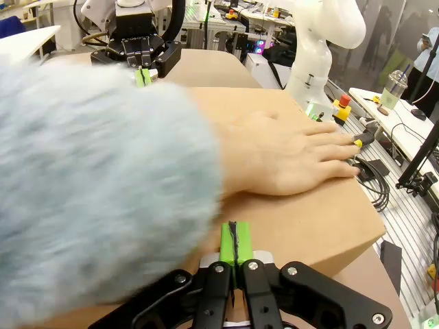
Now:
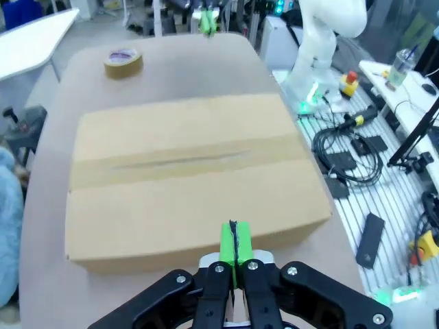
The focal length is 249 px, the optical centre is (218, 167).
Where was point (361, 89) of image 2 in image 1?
[352, 116]
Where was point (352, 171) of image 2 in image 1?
hidden
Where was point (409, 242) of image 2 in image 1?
[427, 268]
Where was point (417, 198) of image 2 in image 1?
[426, 221]
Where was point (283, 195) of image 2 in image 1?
[320, 203]
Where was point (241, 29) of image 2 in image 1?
hidden
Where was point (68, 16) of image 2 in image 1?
[49, 30]
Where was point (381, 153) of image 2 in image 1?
[383, 177]
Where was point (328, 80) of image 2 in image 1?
[322, 101]
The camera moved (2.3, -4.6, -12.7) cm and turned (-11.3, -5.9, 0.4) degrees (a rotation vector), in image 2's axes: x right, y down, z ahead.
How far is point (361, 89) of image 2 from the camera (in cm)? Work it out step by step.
Same point in image 1: (352, 116)
Lens distortion: too large to triangulate
Depth: about 90.2 cm
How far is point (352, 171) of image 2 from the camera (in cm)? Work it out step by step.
Same point in image 1: hidden, so can't triangulate
Depth: about 65.7 cm
